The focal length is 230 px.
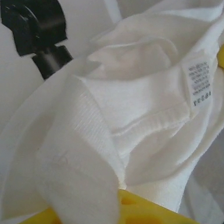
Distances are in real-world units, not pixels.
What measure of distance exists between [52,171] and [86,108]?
24mm

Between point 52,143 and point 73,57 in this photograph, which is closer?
point 52,143

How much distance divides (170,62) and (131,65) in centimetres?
2.3

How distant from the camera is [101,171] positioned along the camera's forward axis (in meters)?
0.074

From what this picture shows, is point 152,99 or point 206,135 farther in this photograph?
point 206,135

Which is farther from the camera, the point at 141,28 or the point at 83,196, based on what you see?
the point at 141,28

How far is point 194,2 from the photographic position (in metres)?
0.142

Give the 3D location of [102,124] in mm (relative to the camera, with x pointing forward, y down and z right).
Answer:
(81, 4, -4)

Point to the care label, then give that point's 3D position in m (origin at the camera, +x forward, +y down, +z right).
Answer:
[199, 83], at (0.125, -0.015, 0.047)

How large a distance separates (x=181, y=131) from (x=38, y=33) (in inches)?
5.32

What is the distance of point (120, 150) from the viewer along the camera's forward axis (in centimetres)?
9.6

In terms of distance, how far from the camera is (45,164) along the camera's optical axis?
2.71 inches

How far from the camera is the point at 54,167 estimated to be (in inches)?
2.65

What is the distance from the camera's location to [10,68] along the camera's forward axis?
0.610 ft

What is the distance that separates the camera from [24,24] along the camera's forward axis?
0.584ft

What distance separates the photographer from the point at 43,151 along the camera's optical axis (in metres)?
0.072

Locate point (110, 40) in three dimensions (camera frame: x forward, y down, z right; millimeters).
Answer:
(118, -37, -1)

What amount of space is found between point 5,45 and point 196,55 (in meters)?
0.150
